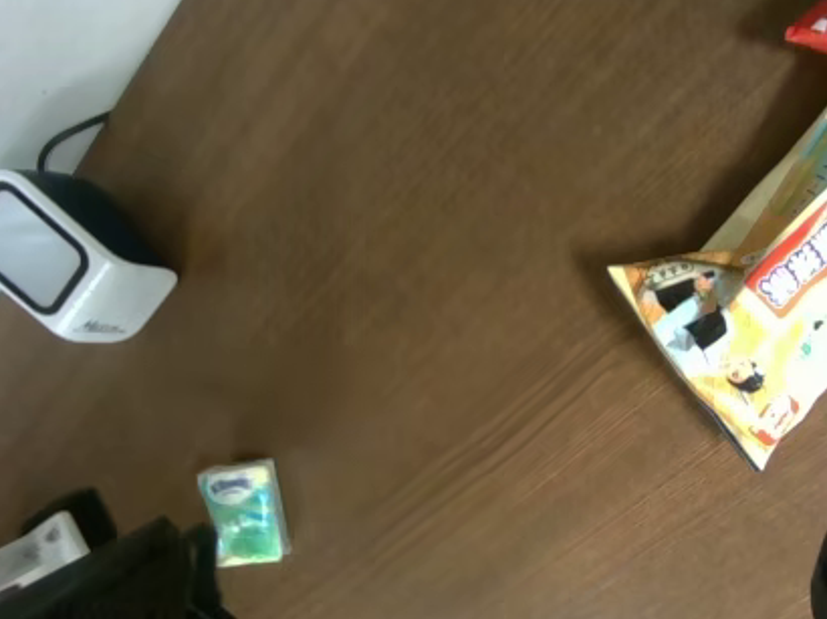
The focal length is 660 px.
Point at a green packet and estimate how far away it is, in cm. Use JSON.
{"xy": [237, 488], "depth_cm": 49.0}
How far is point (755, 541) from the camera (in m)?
0.390
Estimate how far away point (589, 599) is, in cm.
43.1
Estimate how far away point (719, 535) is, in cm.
39.7
